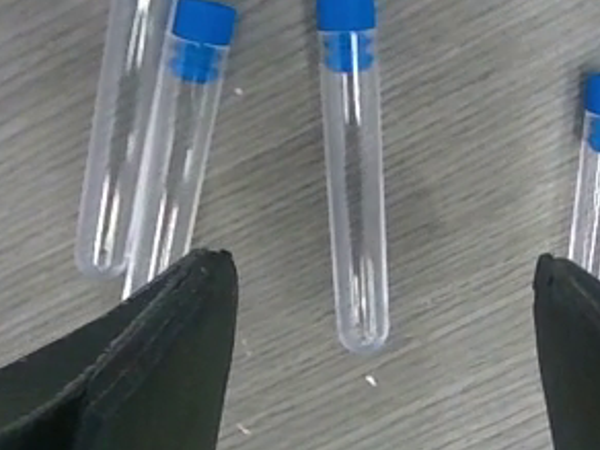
Please report the distance between the lens and point x=144, y=245.
(a) 120 millimeters (b) 198 millimeters (c) 324 millimeters
=> b
Determine the distance from point x=144, y=237 to point x=144, y=245. Measure in millimetres.
=> 2 millimeters.
Tell me how far into the scene point x=432, y=393 sits, measured from the camera.
(a) 204 millimeters (b) 120 millimeters
=> a
